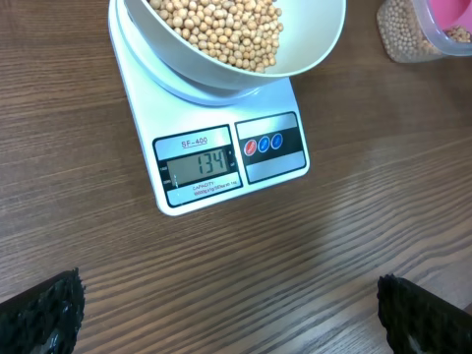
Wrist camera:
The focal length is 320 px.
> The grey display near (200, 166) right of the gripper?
No
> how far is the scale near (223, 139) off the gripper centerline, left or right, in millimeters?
left by 13
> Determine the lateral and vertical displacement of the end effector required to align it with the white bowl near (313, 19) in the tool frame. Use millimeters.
right by 60, up by 74
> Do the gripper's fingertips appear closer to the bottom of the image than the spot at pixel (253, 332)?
No
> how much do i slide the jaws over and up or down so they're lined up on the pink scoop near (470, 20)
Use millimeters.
right by 245, up by 75
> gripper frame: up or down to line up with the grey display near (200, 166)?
down
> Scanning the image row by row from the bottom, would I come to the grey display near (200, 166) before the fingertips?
No
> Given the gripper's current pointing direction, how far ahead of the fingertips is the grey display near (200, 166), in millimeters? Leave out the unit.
166
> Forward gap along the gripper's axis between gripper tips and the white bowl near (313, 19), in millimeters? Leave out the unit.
218
